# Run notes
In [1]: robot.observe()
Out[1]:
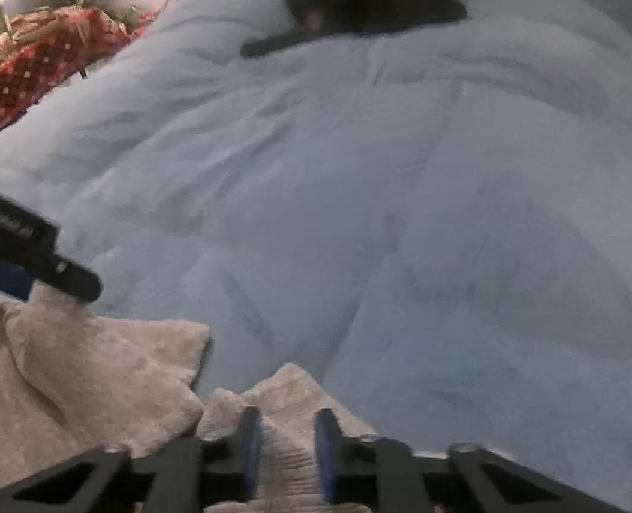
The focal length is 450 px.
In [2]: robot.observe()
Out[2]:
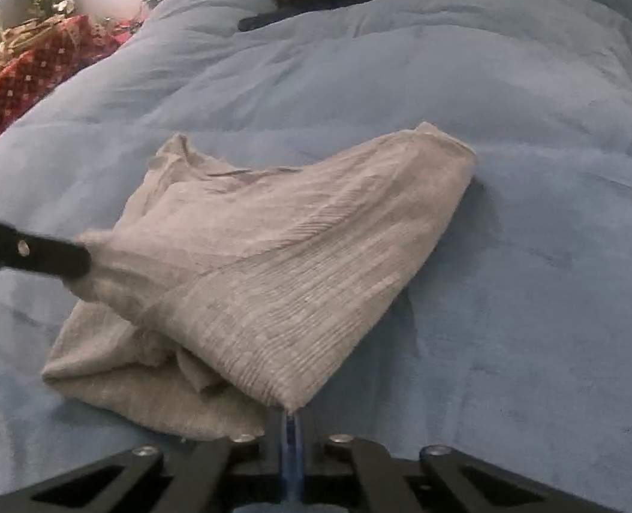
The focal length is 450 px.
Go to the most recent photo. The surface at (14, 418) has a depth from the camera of 22.7 centimetres.
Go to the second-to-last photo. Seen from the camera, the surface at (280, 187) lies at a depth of 34.1 centimetres.
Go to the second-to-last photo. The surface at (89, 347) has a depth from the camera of 19.7 centimetres.
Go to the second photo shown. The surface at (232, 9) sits 75.7 centimetres from the camera.
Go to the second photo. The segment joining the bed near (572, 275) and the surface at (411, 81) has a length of 27.2 centimetres.
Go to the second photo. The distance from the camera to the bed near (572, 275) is 20.7 centimetres.
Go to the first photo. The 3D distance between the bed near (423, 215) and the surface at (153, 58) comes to 51.8 centimetres.
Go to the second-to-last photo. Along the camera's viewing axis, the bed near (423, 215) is 29.5 centimetres out.
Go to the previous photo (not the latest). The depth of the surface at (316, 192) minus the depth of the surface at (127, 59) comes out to -31.1 centimetres.
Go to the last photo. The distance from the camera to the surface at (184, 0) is 87.9 centimetres.
